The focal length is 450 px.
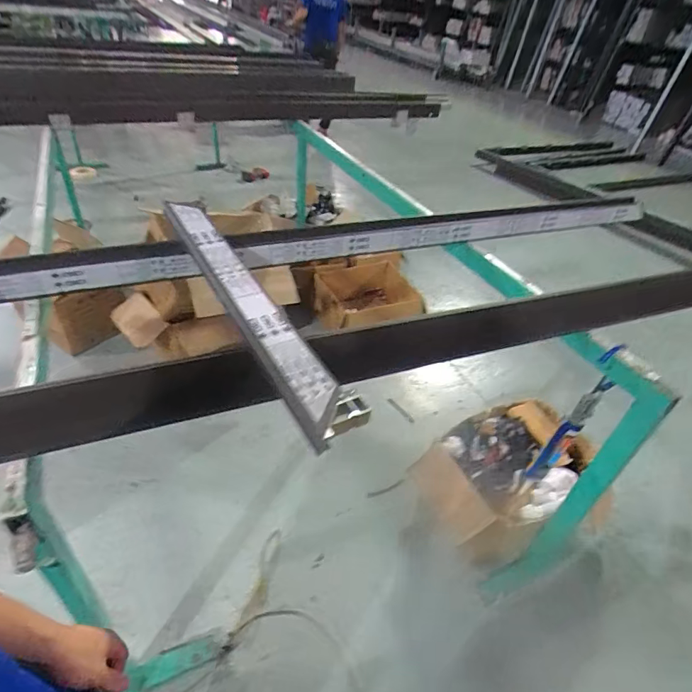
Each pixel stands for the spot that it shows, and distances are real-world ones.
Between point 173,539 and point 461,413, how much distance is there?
1.229 metres

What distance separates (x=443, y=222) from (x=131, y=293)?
1.373 m

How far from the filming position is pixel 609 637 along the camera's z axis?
4.589 feet

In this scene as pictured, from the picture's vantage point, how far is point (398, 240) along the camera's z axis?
1237 mm

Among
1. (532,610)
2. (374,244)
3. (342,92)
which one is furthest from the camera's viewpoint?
(342,92)

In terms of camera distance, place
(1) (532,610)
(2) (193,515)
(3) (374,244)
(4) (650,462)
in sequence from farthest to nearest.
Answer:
1. (4) (650,462)
2. (2) (193,515)
3. (1) (532,610)
4. (3) (374,244)

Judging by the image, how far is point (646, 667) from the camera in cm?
136.3

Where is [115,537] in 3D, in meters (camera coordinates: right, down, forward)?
(-0.728, 0.603, 1.425)

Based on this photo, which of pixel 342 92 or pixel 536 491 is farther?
pixel 342 92

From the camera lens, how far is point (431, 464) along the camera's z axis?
153.4 cm

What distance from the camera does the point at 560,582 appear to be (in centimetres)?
146.0

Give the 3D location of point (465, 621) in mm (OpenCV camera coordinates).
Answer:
(351, 808, 1325)

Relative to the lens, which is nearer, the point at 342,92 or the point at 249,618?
the point at 249,618

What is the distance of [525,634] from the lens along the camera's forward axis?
1.339 metres

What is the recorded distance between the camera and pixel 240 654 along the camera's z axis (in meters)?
1.258

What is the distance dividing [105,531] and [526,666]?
1322mm

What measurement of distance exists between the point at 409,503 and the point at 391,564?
0.658 feet

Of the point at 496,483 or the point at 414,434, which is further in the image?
the point at 414,434

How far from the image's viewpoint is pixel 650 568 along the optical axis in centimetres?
155.6

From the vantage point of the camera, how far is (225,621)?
130.3 centimetres

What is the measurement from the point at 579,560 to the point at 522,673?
1.433 ft

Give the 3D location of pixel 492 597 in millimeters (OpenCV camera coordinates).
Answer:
(446, 766, 1376)

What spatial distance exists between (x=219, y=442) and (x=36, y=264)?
986 mm
